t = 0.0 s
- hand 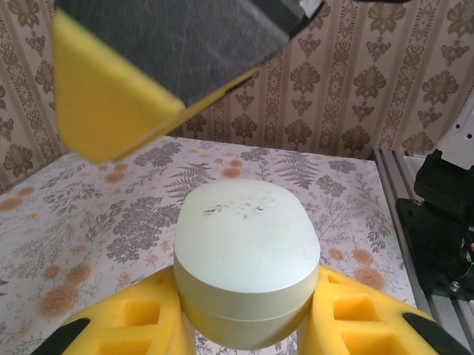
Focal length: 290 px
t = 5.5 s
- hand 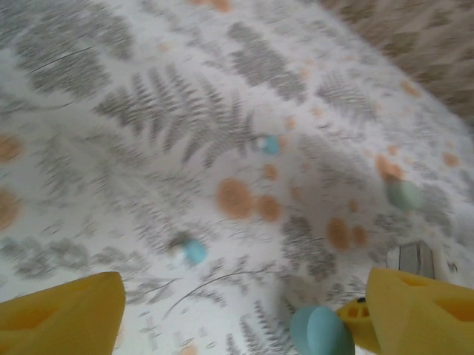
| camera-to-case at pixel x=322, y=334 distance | 22.3 cm |
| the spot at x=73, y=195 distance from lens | 19.5 cm |
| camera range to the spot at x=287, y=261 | 28.4 cm |
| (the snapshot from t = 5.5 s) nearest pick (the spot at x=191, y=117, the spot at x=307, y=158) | The spot at x=191, y=117 |
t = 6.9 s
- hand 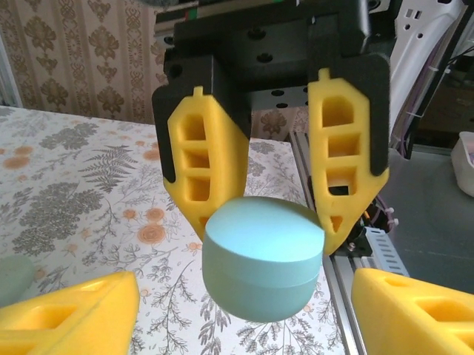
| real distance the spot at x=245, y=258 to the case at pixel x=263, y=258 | 0.5 cm |
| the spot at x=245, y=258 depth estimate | 7.9 cm |
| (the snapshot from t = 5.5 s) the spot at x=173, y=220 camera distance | 23.0 cm |
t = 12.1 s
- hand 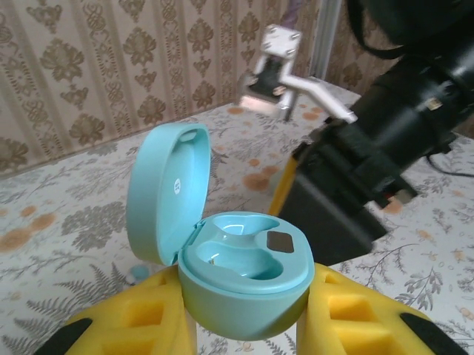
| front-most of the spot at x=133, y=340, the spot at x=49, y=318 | The spot at x=133, y=340 |
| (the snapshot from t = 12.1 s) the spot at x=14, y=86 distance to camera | 47.3 cm |
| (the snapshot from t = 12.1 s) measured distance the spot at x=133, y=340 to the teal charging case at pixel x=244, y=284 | 2.6 cm |
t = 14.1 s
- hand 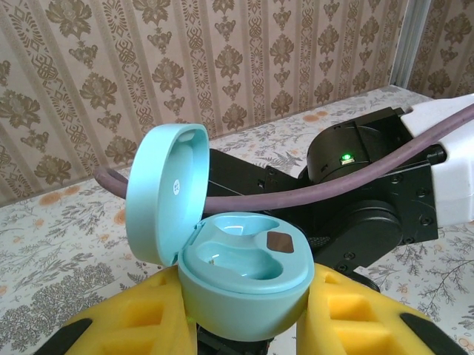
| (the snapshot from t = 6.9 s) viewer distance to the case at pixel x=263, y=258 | 7.8 cm |
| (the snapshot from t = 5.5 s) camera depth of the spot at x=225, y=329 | 22.8 cm |
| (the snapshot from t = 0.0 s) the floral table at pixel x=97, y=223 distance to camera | 47.6 cm |
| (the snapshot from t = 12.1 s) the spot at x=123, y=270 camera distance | 36.5 cm |
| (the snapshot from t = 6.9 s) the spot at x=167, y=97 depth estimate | 11.1 cm |
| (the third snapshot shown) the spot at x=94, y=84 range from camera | 71.0 cm |
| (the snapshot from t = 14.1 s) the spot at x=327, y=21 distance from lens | 71.1 cm |
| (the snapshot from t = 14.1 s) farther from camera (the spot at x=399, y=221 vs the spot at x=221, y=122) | The spot at x=221, y=122 |
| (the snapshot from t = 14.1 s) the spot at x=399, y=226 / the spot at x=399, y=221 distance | 0.6 cm |
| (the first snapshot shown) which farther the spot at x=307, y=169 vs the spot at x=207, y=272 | The spot at x=307, y=169 |
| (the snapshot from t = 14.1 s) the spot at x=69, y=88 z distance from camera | 54.3 cm |
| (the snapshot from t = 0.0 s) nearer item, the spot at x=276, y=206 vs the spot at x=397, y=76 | The spot at x=276, y=206 |
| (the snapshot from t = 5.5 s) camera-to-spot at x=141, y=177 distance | 22.5 cm |
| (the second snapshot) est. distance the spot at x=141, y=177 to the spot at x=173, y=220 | 4.3 cm |
